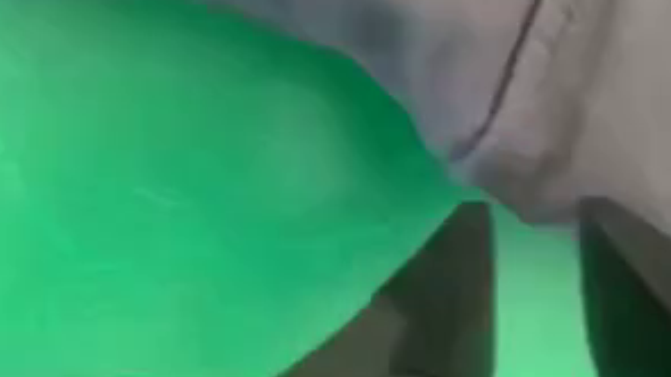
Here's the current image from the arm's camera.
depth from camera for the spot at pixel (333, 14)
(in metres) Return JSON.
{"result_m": 0.109}
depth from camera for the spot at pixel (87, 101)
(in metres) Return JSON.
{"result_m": 0.129}
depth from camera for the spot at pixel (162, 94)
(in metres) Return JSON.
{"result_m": 0.130}
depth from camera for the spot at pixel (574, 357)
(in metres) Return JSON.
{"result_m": 0.156}
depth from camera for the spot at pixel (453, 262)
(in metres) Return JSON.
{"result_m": 0.082}
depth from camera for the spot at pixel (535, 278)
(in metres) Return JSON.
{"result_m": 0.152}
